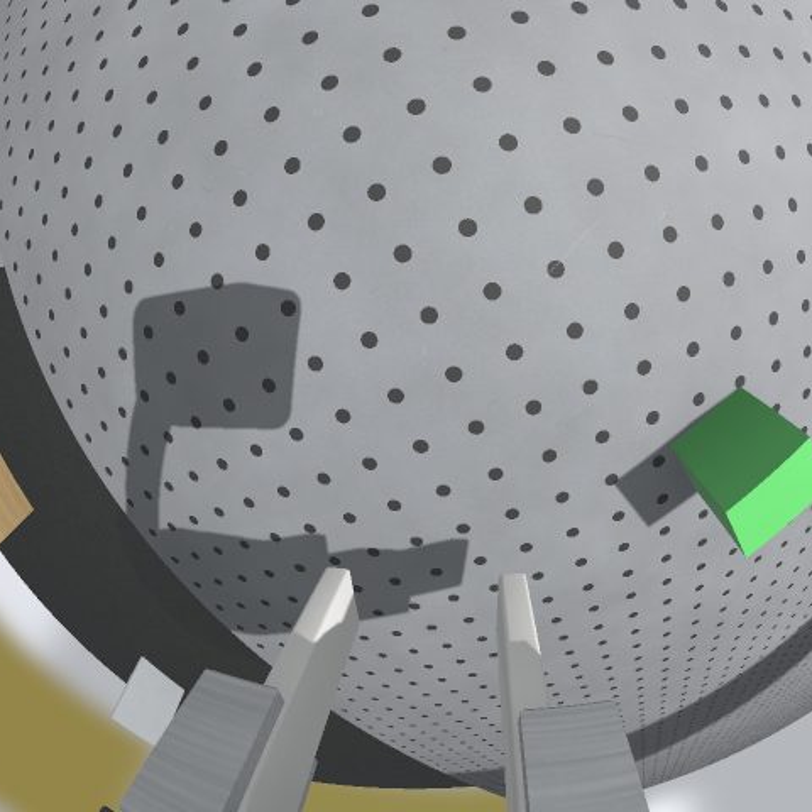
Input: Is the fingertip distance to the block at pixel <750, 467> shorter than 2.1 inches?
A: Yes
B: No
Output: B
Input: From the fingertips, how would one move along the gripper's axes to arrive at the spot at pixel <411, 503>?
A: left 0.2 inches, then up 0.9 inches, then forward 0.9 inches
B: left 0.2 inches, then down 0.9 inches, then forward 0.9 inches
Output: A
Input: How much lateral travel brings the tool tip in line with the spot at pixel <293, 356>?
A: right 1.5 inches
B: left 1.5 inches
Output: B
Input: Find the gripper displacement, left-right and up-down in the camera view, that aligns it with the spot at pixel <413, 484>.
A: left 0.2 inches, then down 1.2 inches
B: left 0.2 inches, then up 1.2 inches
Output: B
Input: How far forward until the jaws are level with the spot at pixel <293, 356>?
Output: 0.5 inches.
